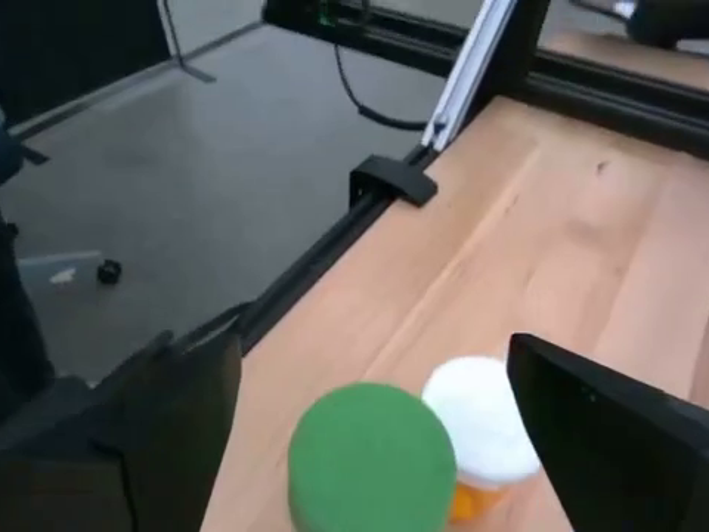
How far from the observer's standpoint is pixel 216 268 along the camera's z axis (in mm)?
1331

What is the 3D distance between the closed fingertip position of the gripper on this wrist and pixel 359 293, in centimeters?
17.2

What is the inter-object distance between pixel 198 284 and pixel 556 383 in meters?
1.29

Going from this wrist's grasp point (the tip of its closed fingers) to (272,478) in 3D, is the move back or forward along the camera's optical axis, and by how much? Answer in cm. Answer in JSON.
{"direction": "forward", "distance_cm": 9.9}

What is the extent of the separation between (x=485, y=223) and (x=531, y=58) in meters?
0.18

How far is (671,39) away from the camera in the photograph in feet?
1.65

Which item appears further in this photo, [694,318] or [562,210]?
[562,210]

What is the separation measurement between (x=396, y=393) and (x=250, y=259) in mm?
1267

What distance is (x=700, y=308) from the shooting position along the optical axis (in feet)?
0.93

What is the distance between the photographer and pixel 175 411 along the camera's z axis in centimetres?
7.0

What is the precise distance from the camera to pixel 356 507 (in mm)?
110

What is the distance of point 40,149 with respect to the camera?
5.528 feet

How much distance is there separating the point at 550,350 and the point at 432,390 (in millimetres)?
71

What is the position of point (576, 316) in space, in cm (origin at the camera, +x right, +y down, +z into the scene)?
(12.6, 2.9, 27.4)

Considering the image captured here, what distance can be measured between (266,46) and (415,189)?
7.389ft

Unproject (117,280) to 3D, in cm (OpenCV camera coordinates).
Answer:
(-65.4, 3.9, 128.6)

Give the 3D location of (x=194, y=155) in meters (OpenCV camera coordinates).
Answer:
(-0.574, -0.393, 1.685)

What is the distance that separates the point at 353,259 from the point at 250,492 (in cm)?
14.6

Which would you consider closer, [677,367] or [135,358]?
[135,358]

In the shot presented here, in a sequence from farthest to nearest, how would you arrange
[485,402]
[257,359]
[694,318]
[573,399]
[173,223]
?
1. [173,223]
2. [694,318]
3. [257,359]
4. [485,402]
5. [573,399]

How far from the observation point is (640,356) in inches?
10.16

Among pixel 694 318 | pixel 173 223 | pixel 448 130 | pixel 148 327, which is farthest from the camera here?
pixel 173 223

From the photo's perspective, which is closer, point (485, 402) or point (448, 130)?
point (485, 402)

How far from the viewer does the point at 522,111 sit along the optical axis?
0.43 metres

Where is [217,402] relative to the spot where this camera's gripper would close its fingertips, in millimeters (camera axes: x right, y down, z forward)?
(-32, 6, -20)

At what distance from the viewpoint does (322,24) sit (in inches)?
20.24

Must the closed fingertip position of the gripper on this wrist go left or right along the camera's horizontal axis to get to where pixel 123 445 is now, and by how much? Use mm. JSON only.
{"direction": "left", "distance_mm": 35}
